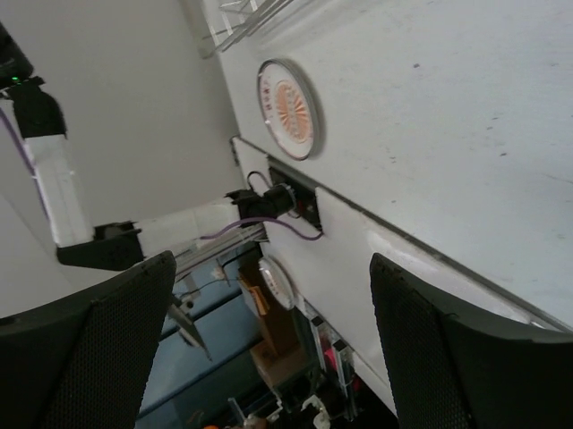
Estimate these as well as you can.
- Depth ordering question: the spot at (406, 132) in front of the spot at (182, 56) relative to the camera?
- Yes.
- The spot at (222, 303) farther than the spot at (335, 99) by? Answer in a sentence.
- From the camera, the spot at (222, 303) is more distant than the spot at (335, 99) by 3615 mm.
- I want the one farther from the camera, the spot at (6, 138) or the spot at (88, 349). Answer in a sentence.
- Measured from the camera, the farther of the spot at (6, 138) and the spot at (88, 349) is the spot at (6, 138).
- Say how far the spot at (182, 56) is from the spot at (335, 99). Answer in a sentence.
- Measured point to point, the spot at (182, 56) and the spot at (335, 99) are 527 mm apart.
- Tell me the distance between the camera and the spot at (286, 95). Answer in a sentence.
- The distance between the lens and the spot at (286, 95) is 614 mm.
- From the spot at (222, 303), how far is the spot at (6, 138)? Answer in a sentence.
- Measured in 3D, the distance from the spot at (222, 303) to the spot at (6, 138) is 3601 mm.
